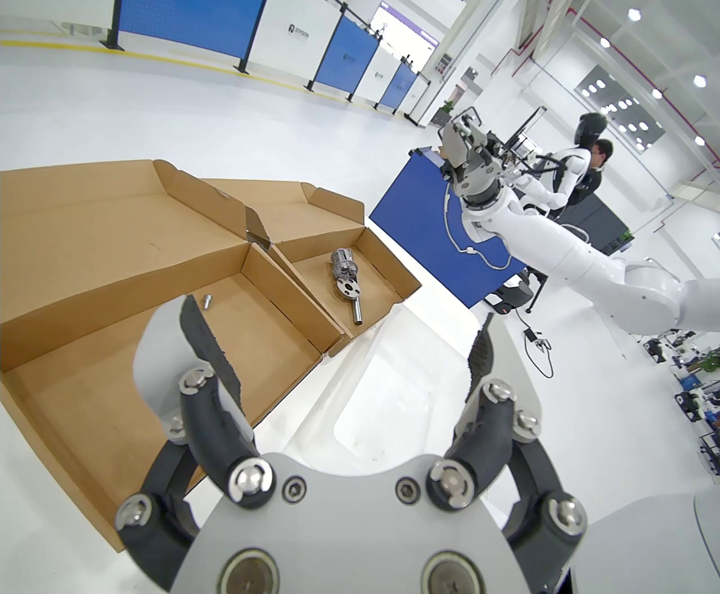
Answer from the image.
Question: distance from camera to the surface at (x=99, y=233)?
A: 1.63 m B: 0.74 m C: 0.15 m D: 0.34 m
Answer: D: 0.34 m

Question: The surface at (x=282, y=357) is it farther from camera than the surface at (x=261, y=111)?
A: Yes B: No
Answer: B: No

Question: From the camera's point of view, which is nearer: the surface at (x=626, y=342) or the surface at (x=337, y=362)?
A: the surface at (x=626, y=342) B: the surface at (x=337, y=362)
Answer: B: the surface at (x=337, y=362)

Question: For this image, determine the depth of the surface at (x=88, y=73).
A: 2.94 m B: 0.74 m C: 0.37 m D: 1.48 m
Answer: D: 1.48 m

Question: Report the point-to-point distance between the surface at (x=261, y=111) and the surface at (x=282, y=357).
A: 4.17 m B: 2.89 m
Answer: B: 2.89 m

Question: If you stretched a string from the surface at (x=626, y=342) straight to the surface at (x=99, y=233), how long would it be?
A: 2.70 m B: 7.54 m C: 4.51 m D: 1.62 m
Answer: B: 7.54 m

